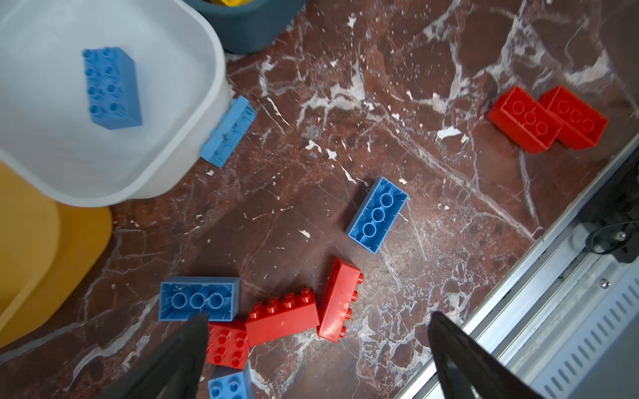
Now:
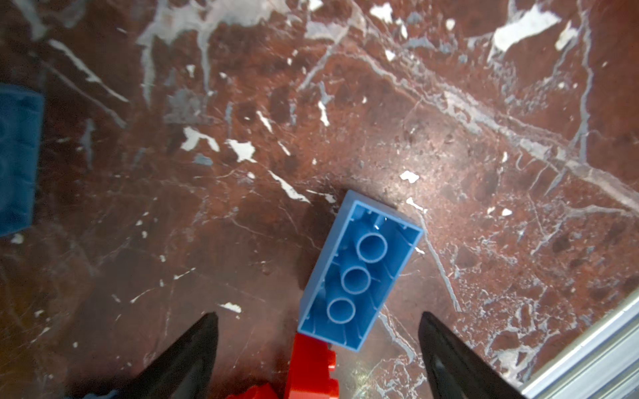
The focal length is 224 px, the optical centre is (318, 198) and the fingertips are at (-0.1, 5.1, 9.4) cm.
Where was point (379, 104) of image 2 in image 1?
[392, 148]
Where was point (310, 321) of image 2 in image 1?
[355, 231]
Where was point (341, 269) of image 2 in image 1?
[372, 207]
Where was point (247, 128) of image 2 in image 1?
[336, 146]
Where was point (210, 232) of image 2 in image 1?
[306, 189]
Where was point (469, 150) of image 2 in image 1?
[428, 174]
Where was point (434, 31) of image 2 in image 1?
[414, 126]
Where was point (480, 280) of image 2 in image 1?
[436, 243]
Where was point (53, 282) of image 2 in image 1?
[216, 199]
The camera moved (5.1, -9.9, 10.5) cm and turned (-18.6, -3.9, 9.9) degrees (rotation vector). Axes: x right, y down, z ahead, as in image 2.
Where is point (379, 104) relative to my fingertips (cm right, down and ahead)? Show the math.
In image 1: (392, 148)
Lens distortion: small
Corrected for the turn = (392, 148) rotated by (18.6, 3.9, -9.9) degrees = (404, 43)
Shift in y = 43 - 104 = -61 px
Pixels from centre = 43 - 198 = -155 px
Depth = (focal length * move down - pixels from centre * move ahead) / shift = (224 * (-9.9) - (-155) * 10.5) / (-61) = (-2217.6 - (-1627.5)) / (-61) = -590.1 / (-61) = 9.7 cm
Right of the camera ≈ 2.6 cm
Down from the camera ≈ -3.8 cm
Offset = (right, down, depth) - fingertips = (2.6, -3.8, 9.7) - (-0.1, 5.1, 9.4) = (2.7, -8.9, 0.3) cm
If I closed now, would that point be between the fingertips? no
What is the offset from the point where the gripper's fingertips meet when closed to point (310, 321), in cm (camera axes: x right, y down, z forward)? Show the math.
In image 1: (355, 231)
Lens distortion: small
Corrected for the turn = (355, 231) rotated by (18.6, 3.9, -9.9) degrees = (370, 149)
Shift in y = 149 - 321 = -172 px
Pixels from centre = 149 - 198 = -49 px
Depth = (focal length * move down - pixels from centre * move ahead) / shift = (224 * (-9.9) - (-49) * 10.5) / (-172) = (-2217.6 - (-514.5)) / (-172) = -1703.1 / (-172) = 9.9 cm
Right of the camera ≈ -0.4 cm
Down from the camera ≈ 5.1 cm
Offset = (right, down, depth) - fingertips = (-0.4, 5.1, 9.9) - (-0.1, 5.1, 9.4) = (-0.3, 0.0, 0.5) cm
If I closed now, would that point be between the fingertips? yes
